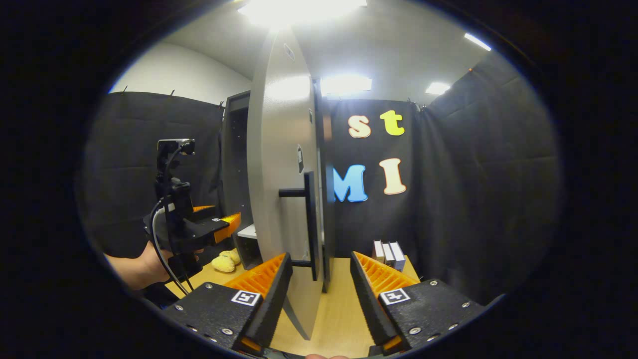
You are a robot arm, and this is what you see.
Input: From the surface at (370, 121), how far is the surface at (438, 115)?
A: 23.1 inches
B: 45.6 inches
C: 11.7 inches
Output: A
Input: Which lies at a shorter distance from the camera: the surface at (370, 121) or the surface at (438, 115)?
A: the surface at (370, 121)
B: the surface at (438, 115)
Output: B
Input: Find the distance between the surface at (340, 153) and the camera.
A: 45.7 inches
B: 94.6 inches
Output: A
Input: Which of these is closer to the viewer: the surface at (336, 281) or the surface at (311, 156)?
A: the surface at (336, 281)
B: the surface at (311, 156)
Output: B
